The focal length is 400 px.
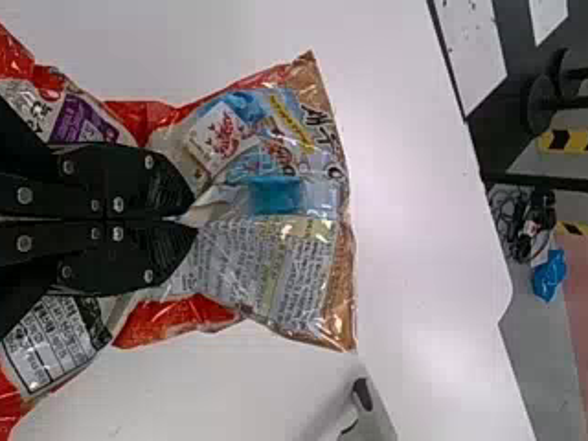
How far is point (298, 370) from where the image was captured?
0.460 meters

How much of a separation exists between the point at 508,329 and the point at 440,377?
6.945 feet

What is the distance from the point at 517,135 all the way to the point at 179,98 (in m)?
2.204

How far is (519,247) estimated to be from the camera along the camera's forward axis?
2.224 m

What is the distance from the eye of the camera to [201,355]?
388mm

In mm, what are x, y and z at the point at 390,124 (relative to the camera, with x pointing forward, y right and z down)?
(476, 118, -117)

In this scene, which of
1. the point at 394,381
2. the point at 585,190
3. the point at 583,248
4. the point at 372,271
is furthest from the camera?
the point at 583,248

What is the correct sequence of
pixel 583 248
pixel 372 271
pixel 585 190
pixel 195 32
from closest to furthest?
pixel 195 32, pixel 372 271, pixel 585 190, pixel 583 248

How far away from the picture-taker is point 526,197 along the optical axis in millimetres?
2209

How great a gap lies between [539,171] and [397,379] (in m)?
2.230

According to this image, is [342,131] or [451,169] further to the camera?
[451,169]

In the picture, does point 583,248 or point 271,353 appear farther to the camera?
point 583,248

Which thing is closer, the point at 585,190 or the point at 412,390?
the point at 412,390

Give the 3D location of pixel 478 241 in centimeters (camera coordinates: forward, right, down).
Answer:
(63.2, 30.3, 3.5)

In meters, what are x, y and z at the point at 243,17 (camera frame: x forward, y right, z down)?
(0.355, -0.044, -0.180)

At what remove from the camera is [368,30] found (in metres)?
0.434

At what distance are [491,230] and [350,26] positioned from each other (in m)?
0.421

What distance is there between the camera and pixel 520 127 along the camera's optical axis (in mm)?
2086

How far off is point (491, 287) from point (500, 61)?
162.6cm

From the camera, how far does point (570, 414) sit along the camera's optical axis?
3.419 meters

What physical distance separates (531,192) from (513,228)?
0.274 m

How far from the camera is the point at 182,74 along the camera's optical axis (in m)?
0.335

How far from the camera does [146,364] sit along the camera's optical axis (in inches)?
14.16
